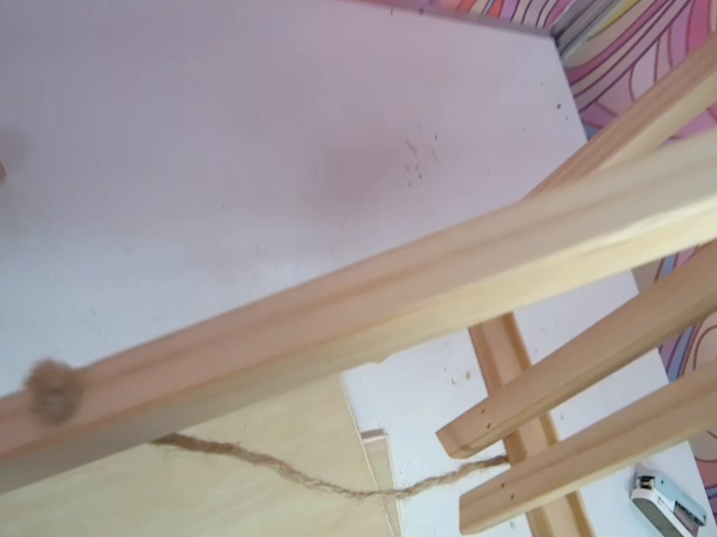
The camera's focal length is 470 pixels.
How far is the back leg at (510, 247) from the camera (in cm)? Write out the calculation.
Physical span ≈ 1.6 cm
Endpoints: (498, 211), (531, 303)
Span in the image = √((531 − 498)² + (303 − 211)²) = 98 px
Depth = focal length × physical span / span in the image = 470 × 1.6 / 98 = 7.7 cm
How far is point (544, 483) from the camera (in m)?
0.17
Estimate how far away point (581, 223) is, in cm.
7.6
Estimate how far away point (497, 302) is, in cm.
7.9
